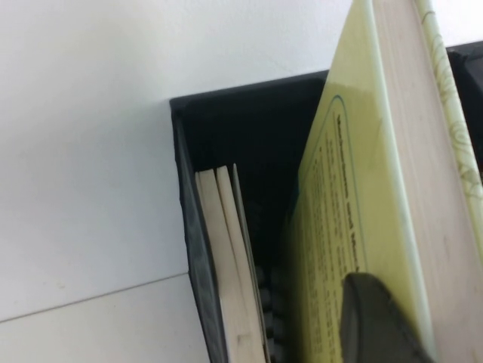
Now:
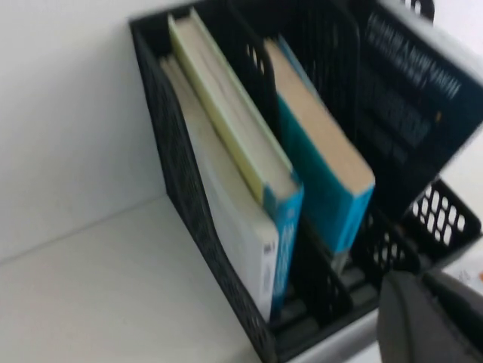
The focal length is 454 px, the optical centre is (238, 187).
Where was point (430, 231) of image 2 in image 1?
out of view
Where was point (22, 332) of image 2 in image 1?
out of view
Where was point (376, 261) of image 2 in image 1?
out of view
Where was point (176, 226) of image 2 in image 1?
[189, 323]
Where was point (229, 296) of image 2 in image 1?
out of view
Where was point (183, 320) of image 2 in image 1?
out of view
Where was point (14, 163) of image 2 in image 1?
out of view
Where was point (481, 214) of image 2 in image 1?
out of view
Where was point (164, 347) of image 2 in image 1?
out of view
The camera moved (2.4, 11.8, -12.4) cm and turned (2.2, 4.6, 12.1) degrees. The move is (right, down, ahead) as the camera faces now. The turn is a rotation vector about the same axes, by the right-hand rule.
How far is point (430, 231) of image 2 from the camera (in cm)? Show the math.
Match in image 1: out of view, so can't triangulate
Depth ≈ 52.5 cm
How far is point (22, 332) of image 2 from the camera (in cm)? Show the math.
Match in image 1: out of view, so can't triangulate
Depth ≈ 49.4 cm
